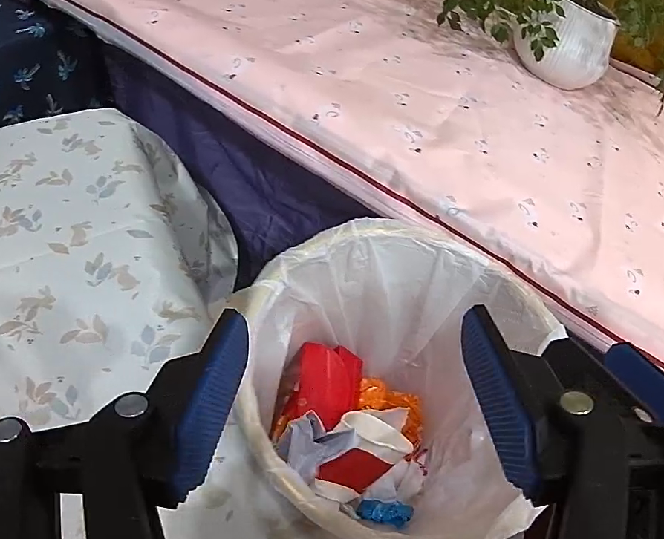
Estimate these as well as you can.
[request] Depth check: which is nearer the camera, the spot at pixel <645, 488> or the spot at pixel <346, 255>? Use a full sentence.
[reply] Looking at the spot at pixel <645, 488> and the spot at pixel <346, 255>, the camera sits closer to the spot at pixel <645, 488>.
[request] Depth check: which is nearer the camera, the spot at pixel <560, 51> or the spot at pixel <621, 241>? Use a full sentence.
[reply] Looking at the spot at pixel <560, 51> and the spot at pixel <621, 241>, the camera sits closer to the spot at pixel <621, 241>.
[request] Depth check: which is nearer the camera, the spot at pixel <165, 222> or the spot at pixel <653, 221>? Use a full sentence.
[reply] Looking at the spot at pixel <165, 222> and the spot at pixel <653, 221>, the camera sits closer to the spot at pixel <165, 222>.
